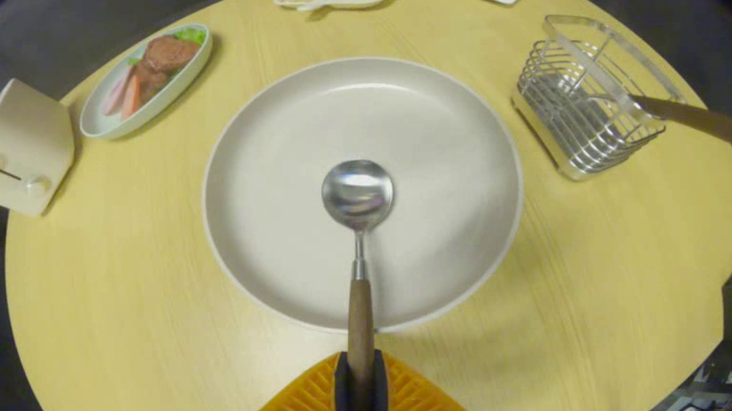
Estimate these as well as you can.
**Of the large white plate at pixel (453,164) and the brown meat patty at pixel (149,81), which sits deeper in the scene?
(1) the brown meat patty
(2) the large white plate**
(1) the brown meat patty

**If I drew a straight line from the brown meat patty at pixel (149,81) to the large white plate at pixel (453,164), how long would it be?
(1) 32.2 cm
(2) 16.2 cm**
(1) 32.2 cm

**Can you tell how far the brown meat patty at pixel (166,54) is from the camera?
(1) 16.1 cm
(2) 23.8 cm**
(2) 23.8 cm

